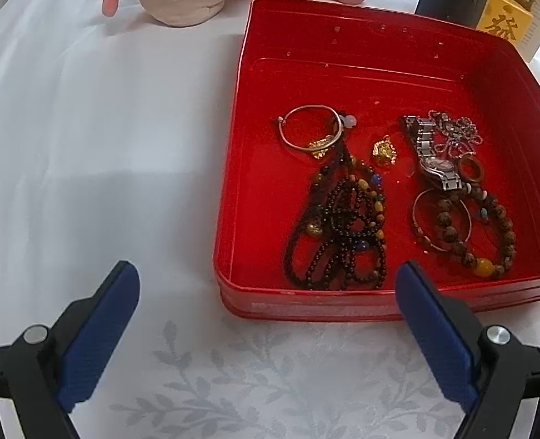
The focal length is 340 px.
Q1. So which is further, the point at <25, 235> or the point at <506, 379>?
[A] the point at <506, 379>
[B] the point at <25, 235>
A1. [B]

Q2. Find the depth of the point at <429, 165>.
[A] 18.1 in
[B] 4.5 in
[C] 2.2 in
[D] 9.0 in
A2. [D]

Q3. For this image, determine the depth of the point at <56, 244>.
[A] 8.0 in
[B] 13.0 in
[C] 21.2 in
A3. [A]

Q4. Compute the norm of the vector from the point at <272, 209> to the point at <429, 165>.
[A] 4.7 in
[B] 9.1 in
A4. [A]

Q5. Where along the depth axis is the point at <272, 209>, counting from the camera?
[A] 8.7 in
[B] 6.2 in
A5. [A]

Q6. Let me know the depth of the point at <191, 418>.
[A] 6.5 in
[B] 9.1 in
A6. [A]

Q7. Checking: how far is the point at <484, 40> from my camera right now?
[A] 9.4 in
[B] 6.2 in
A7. [A]

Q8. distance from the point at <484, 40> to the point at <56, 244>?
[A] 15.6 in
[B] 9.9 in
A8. [A]

